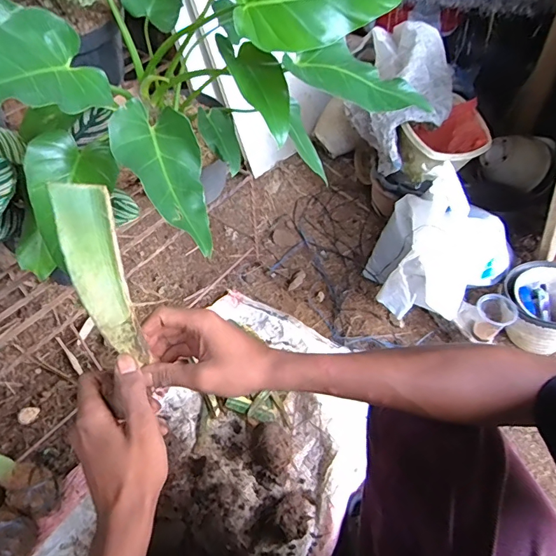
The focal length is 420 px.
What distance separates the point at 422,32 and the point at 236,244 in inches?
28.86

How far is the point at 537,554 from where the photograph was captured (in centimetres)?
37.4

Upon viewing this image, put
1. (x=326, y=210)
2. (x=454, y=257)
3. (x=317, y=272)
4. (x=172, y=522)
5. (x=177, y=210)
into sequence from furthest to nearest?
1. (x=326, y=210)
2. (x=317, y=272)
3. (x=454, y=257)
4. (x=172, y=522)
5. (x=177, y=210)

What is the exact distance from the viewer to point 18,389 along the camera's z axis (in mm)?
999

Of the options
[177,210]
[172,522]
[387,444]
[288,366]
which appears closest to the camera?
[288,366]

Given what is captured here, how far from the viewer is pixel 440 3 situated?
4.572 ft

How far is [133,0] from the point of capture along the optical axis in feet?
2.169

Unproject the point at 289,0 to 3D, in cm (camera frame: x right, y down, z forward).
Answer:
(1.4, -34.4, 52.5)

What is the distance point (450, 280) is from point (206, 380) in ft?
2.203

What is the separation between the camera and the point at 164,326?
0.384 m

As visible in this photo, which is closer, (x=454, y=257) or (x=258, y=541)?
(x=258, y=541)

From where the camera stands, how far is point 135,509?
12.58 inches

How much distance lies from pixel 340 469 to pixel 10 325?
0.917 m

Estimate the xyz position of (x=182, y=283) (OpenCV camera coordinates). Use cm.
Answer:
(-26.8, 1.5, 118.3)

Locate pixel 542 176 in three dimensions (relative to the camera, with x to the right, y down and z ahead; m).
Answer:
(0.734, -0.281, 1.171)

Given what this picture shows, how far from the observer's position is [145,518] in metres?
0.320

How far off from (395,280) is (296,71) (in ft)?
1.781

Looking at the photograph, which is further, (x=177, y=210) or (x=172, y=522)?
(x=172, y=522)

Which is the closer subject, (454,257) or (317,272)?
(454,257)

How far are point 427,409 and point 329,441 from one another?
1.639 ft

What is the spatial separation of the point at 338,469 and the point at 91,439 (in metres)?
0.573

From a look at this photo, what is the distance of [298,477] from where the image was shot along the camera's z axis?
2.645ft

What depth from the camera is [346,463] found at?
79.0 centimetres
